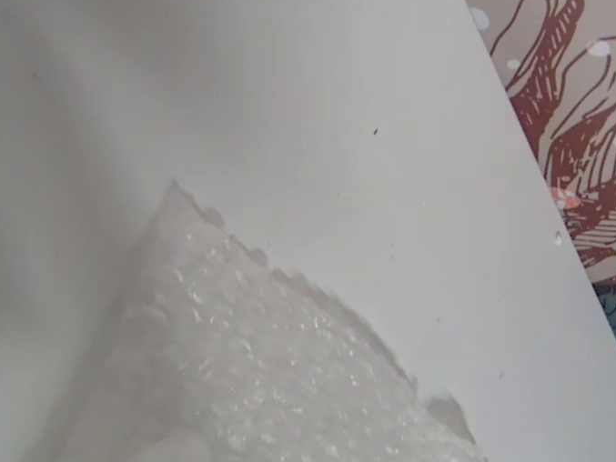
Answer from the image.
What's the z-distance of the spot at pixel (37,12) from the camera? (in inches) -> roughly 4.6 inches
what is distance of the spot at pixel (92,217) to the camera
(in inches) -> roughly 5.0 inches
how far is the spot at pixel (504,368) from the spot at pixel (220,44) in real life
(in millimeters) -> roughly 193 millimeters
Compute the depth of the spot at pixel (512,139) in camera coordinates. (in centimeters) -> roughly 26.7 centimeters
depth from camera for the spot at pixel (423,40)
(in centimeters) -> roughly 21.4 centimeters
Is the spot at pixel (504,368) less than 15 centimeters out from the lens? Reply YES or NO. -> NO
